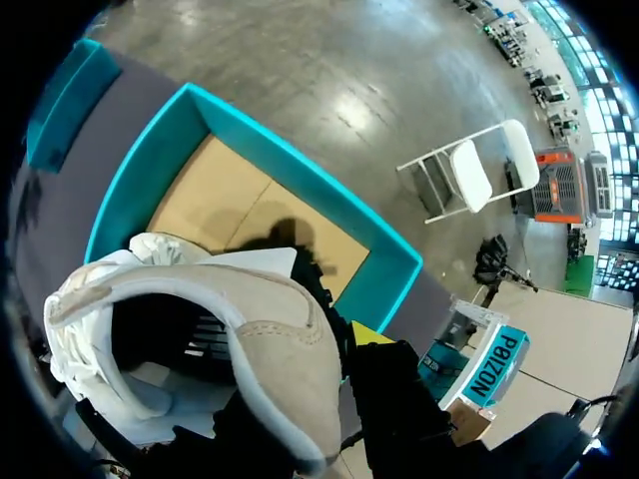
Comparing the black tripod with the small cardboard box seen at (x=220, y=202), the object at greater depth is the black tripod.
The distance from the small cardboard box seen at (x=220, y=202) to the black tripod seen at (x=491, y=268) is 217cm.
